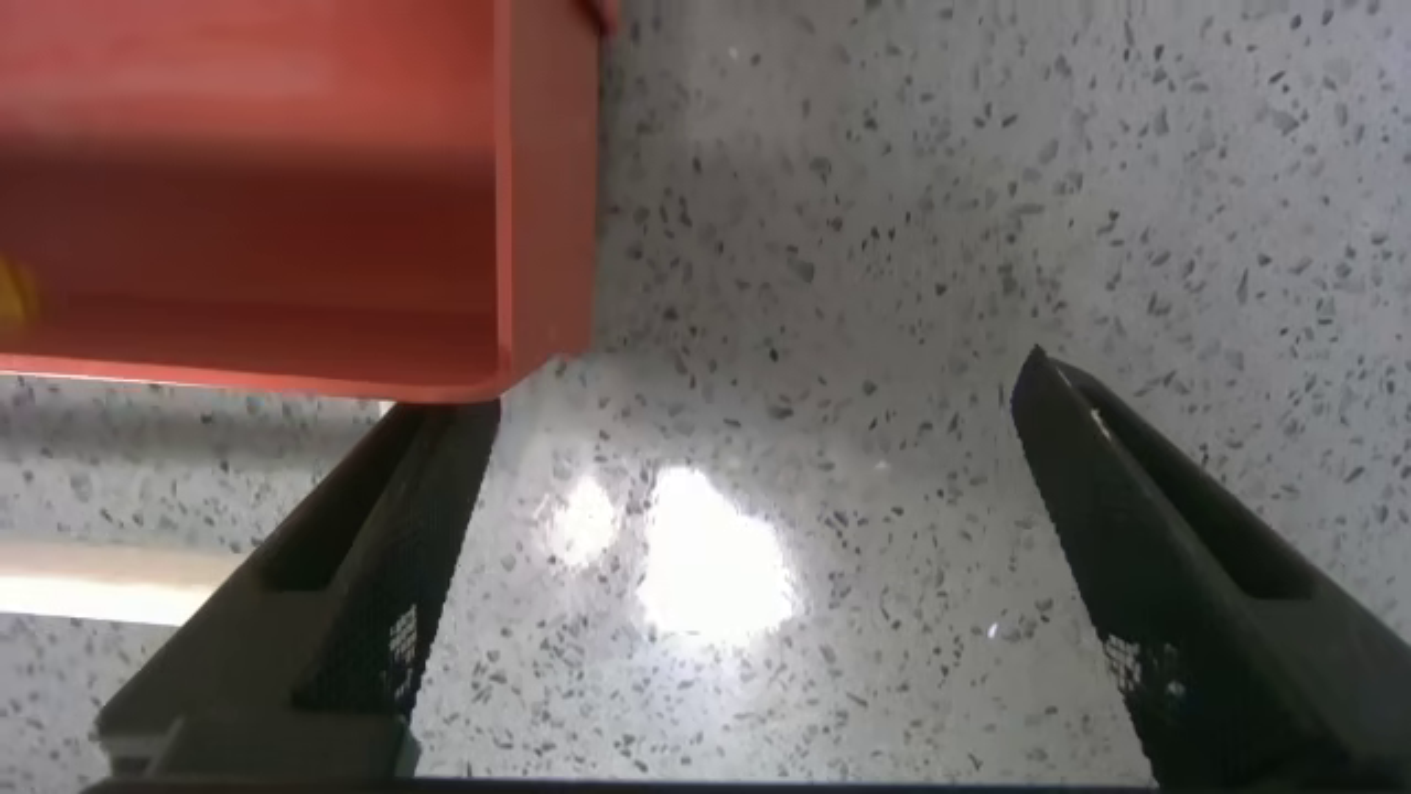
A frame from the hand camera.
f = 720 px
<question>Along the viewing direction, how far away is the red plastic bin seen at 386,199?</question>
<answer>0.156 metres</answer>
